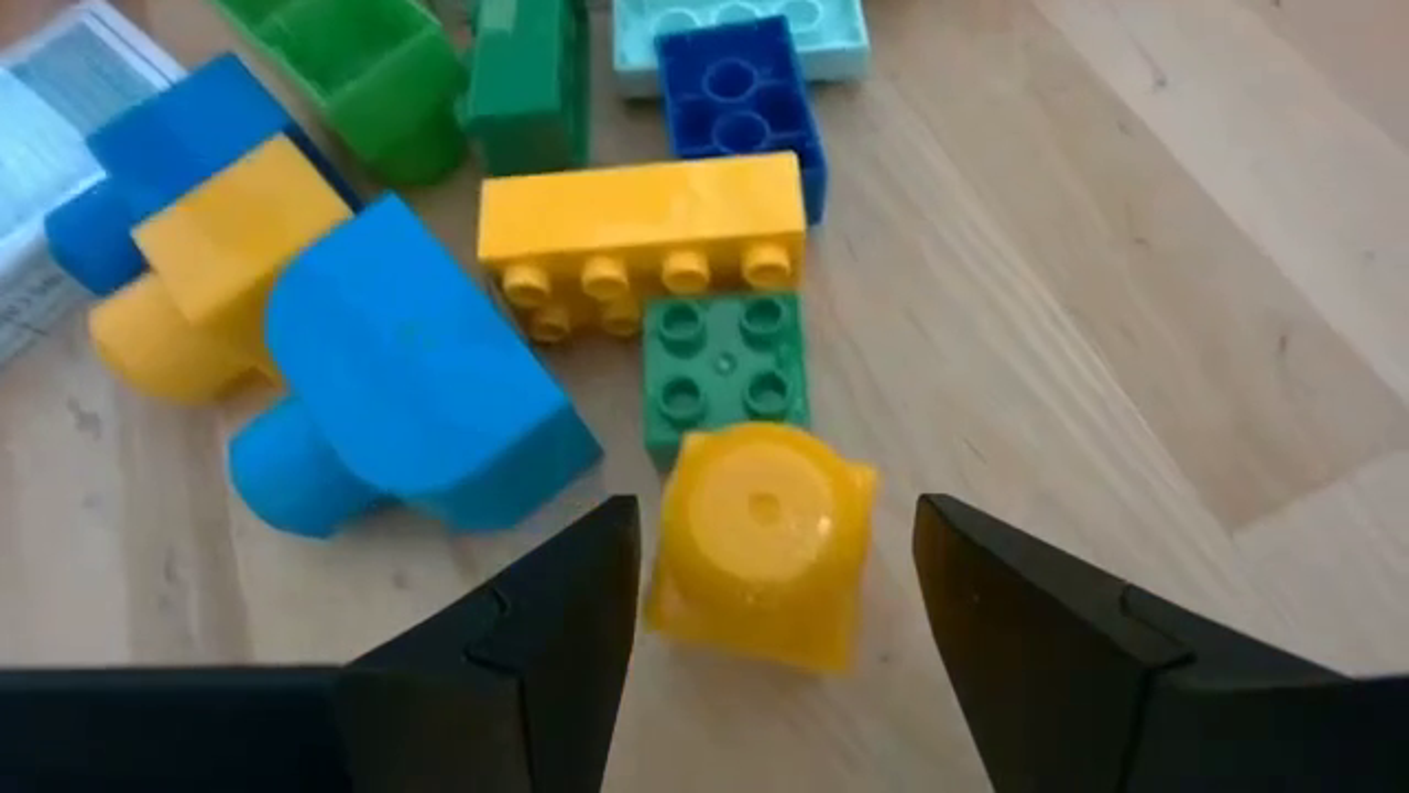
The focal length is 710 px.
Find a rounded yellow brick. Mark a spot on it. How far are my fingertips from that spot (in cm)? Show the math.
Where the fingertips would meet: pixel (777, 521), depth ≈ 10.9 cm
Rounded yellow brick: pixel (758, 540), depth ≈ 9.3 cm
Forward = object depth - fingertip depth = 9.3 - 10.9 = -1.6 cm
Right of the fingertips ≈ -0.4 cm
Down from the fingertips ≈ 0.0 cm
Distance = sqrt(forward^2 + right^2 + down^2) = sqrt((-1.6)^2 + (-0.4)^2 + 0.0^2) = 1.6 cm
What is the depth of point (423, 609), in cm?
14.3
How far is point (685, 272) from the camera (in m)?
0.136
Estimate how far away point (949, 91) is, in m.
0.183
